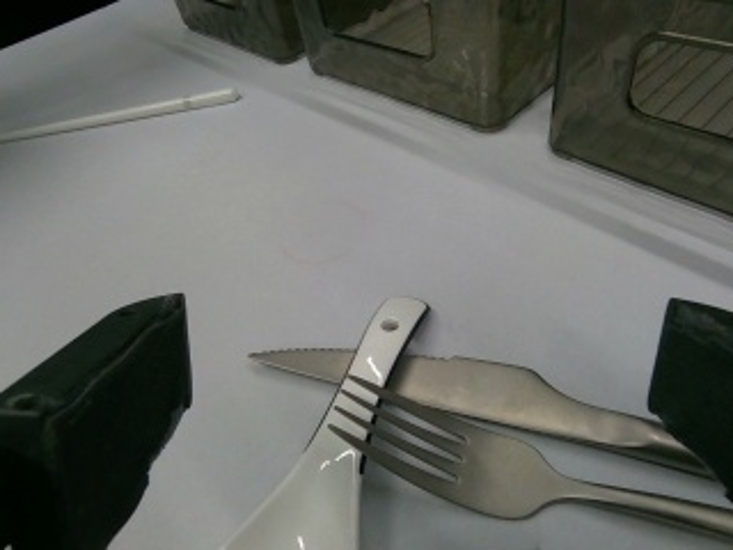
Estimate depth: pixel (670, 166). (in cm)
It's 19.0 centimetres away.
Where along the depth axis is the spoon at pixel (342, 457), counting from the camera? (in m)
I'd estimate 0.140 metres.
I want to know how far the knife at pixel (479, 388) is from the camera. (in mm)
The camera is 157 millimetres from the knife at pixel (479, 388).
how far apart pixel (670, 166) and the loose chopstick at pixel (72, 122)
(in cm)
36.1 centimetres
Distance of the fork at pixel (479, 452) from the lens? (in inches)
Roughly 5.6 inches.
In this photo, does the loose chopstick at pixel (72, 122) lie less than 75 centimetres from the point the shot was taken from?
yes
